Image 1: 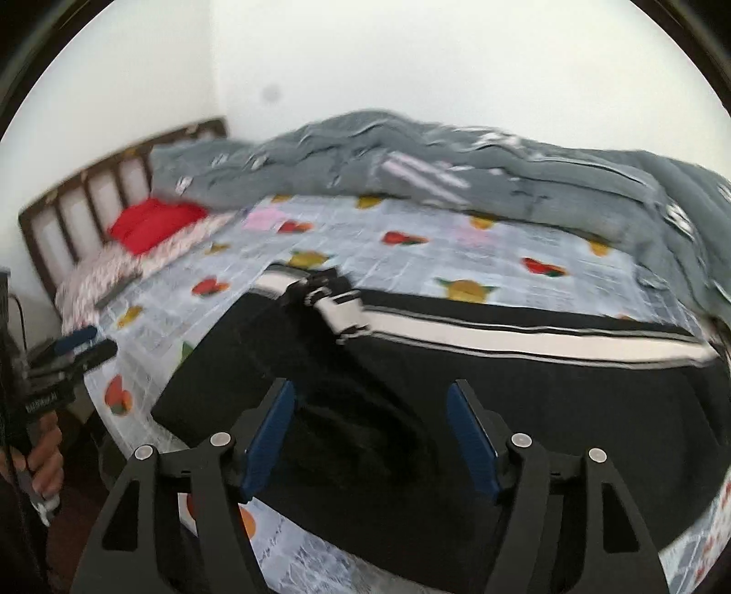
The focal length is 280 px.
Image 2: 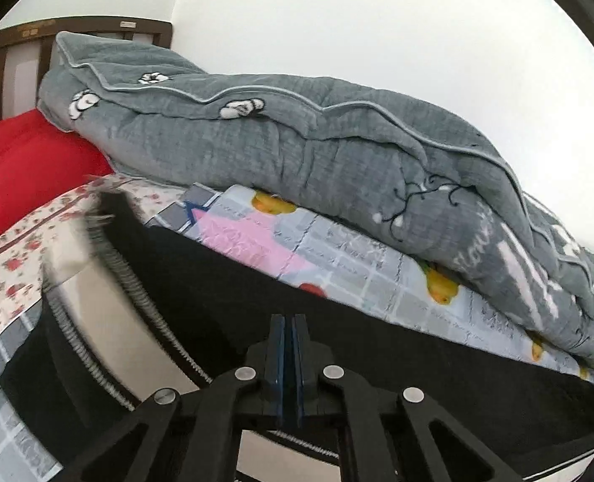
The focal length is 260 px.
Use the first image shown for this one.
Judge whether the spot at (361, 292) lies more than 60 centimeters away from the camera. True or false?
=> False
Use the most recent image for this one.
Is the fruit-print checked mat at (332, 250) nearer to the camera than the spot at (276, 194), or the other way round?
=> fruit-print checked mat at (332, 250)
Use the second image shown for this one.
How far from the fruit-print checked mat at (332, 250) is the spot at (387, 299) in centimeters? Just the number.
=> 8.4
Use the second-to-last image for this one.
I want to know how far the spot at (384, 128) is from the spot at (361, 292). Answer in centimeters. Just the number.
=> 42.1
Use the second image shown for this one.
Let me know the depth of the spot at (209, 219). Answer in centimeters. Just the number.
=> 29.0
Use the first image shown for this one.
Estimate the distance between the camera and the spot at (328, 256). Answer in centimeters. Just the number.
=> 44.5
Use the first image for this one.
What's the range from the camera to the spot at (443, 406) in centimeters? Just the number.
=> 21.6
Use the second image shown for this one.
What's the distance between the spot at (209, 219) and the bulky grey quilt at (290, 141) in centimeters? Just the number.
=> 15.6
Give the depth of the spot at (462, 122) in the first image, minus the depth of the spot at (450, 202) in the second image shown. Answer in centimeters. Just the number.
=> 35.2
